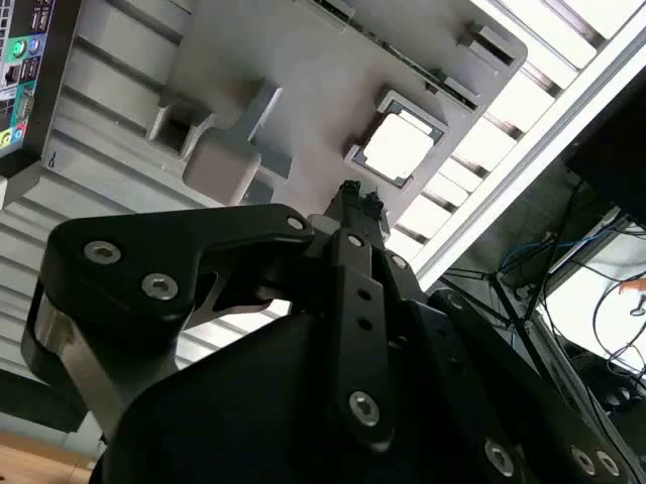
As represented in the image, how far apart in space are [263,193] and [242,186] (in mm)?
144

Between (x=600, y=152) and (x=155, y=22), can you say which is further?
(x=600, y=152)

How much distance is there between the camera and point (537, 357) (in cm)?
101.6

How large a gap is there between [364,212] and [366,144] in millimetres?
159

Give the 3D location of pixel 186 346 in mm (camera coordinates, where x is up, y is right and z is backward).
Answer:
(-122, -154, -457)

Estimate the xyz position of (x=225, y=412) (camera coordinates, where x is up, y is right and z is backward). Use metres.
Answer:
(-0.026, -0.015, -0.061)

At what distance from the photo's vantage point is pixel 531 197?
128.0 cm

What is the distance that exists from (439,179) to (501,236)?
3.765 ft

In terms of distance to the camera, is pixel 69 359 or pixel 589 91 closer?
pixel 69 359

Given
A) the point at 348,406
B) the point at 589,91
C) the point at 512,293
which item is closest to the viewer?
the point at 348,406

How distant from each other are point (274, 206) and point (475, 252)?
55.38 inches

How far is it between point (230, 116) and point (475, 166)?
8.12 inches

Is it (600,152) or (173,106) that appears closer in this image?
(173,106)

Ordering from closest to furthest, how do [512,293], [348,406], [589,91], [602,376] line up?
[348,406] → [589,91] → [512,293] → [602,376]

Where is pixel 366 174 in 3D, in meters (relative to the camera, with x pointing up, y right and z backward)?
(0.052, 0.037, -0.322)

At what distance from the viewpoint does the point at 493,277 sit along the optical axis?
131.4 centimetres

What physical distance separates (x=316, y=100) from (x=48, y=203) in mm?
262

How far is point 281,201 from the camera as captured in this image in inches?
13.76

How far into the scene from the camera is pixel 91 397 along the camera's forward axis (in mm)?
69

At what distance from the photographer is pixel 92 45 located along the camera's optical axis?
0.29 m

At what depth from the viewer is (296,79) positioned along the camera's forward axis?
0.29 metres

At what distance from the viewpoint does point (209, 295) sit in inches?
3.95

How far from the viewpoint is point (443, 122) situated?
308 millimetres
